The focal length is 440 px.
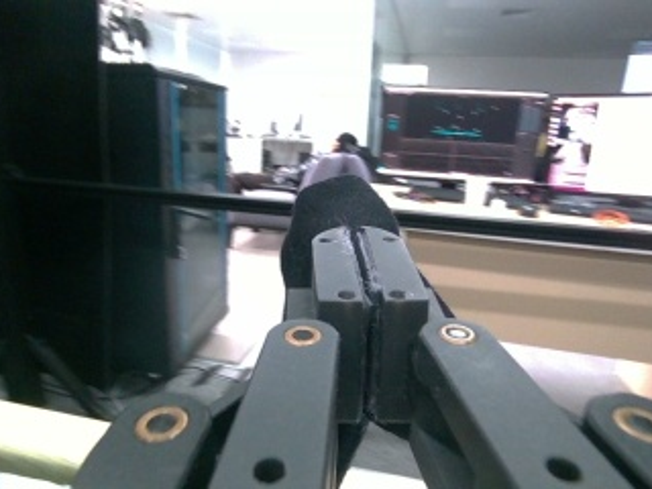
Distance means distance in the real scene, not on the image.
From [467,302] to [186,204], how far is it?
3.022ft

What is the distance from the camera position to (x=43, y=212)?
128.9 cm

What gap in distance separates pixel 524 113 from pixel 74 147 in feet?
4.849

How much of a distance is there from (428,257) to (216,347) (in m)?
1.043

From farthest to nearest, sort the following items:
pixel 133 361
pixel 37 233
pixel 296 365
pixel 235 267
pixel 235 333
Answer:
pixel 235 267 > pixel 235 333 > pixel 133 361 > pixel 37 233 > pixel 296 365

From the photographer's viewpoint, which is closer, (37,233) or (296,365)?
(296,365)

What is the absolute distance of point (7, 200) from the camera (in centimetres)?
124.4

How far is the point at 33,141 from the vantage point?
4.016 ft

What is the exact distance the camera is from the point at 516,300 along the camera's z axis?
141.5cm

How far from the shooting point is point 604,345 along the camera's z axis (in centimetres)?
140.5

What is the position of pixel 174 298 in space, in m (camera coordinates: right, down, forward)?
(-0.526, 0.187, 1.525)

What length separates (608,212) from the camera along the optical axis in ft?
4.944

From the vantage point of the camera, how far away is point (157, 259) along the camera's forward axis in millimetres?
1436

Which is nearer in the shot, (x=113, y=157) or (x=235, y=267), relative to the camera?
(x=113, y=157)

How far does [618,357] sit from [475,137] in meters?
0.876

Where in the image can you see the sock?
(337, 208)

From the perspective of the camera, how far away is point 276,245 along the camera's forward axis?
3491 millimetres

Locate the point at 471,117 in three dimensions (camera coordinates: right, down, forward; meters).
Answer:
(0.538, -0.471, 1.641)
